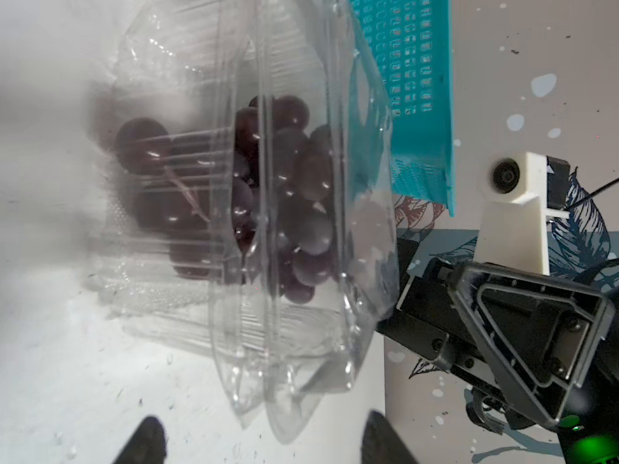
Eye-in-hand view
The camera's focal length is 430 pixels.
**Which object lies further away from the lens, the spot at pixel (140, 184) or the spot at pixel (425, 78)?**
The spot at pixel (425, 78) is the farther one.

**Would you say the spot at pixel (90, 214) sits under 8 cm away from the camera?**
No

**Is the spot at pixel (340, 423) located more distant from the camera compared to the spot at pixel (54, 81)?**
Yes

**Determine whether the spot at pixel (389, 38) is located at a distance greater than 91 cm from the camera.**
No

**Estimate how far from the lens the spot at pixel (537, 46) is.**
About 65.9 cm from the camera.

